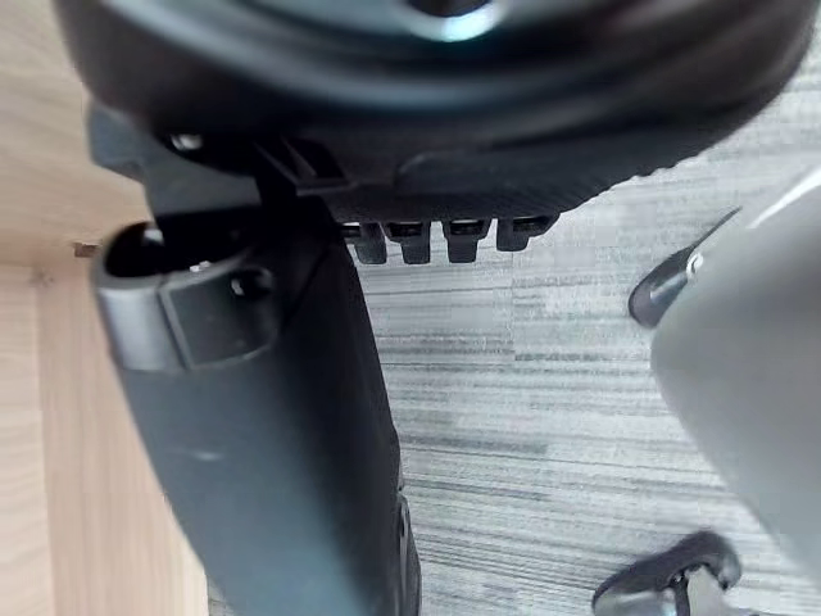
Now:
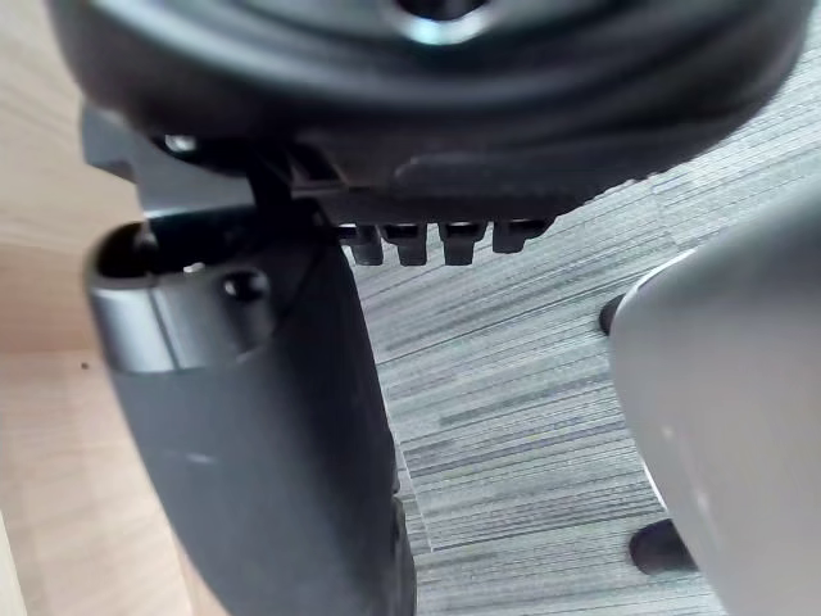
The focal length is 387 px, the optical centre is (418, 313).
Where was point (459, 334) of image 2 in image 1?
hidden
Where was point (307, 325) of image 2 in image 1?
on the gripper
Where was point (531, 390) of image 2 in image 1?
hidden
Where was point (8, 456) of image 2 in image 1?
out of view
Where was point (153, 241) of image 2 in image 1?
on the gripper
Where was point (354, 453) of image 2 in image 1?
on the gripper
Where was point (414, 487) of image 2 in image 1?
hidden
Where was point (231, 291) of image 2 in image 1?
on the gripper
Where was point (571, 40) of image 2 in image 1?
on the gripper
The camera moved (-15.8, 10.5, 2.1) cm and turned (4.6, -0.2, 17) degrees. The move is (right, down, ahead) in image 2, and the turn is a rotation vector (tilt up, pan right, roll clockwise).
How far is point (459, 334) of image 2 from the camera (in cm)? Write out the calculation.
In image 1: hidden, so can't triangulate
Depth ≈ 57.7 cm
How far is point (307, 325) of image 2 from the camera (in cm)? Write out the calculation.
In image 1: it moves with the camera, so can't triangulate
Depth ≈ 5.3 cm
